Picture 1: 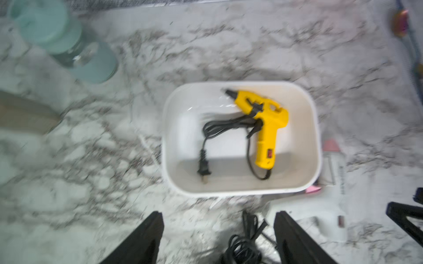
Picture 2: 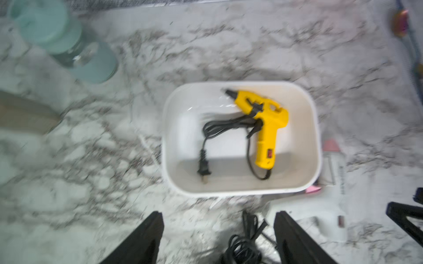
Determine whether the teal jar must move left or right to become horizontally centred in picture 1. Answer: right
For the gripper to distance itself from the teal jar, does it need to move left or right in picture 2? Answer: right
